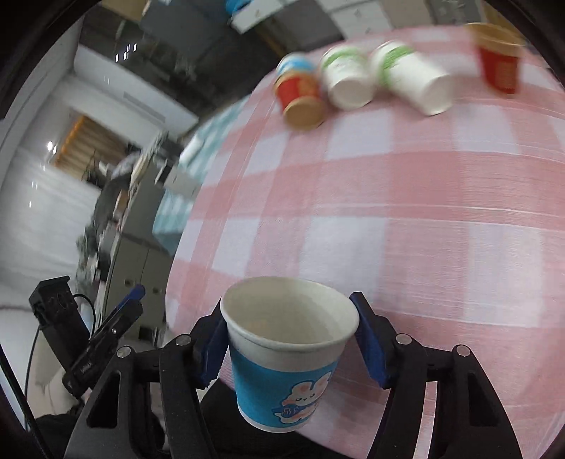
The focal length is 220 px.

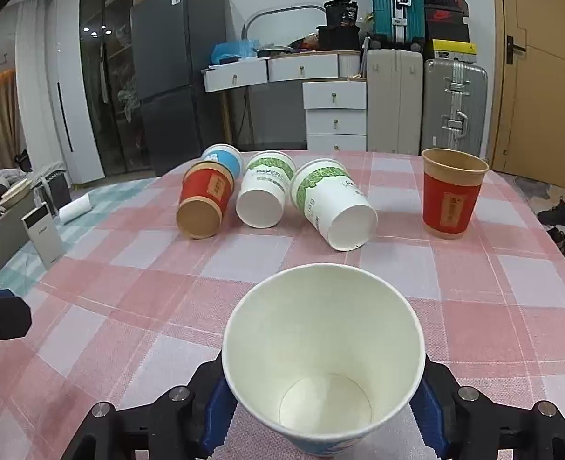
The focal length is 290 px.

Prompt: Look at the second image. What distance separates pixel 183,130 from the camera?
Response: 1.848 m

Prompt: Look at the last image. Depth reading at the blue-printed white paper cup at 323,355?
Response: 0.139 m

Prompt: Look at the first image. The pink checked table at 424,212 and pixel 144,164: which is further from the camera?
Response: pixel 144,164

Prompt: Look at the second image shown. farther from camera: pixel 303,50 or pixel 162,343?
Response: pixel 303,50

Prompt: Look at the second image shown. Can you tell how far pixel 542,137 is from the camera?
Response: 1.418 m

